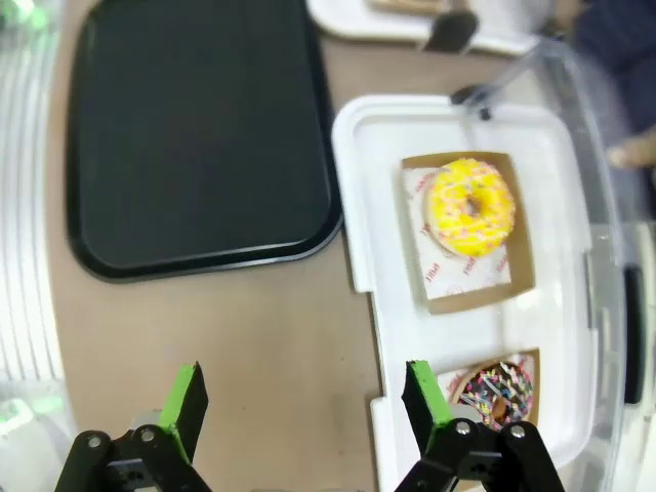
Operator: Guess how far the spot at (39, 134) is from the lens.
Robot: About 28.9 cm.
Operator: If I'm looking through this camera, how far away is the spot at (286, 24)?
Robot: The depth is 34.6 cm.
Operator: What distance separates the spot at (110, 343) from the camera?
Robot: The spot at (110, 343) sits about 29.4 cm away.
